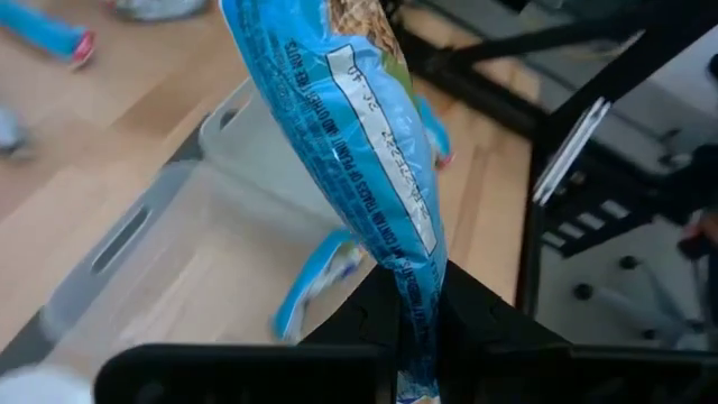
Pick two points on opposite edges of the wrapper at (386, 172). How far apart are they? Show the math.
Actual size ≈ 2.5 cm
Edge pixels: (327, 199), (430, 152)
Size in pixels = √((430 - 327)² + (199 - 152)²) = 113 px
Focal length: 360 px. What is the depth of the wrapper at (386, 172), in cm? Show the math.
Distance = focal length × actual size / size in pixels = 360 × 2.5 / 113 = 8.0 cm
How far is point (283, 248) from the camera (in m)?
0.359
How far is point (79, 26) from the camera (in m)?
0.400
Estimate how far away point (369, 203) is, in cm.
7.7
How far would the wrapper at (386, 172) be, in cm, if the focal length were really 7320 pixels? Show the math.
Distance = focal length × actual size / size in pixels = 7320 × 2.5 / 113 = 161.9 cm
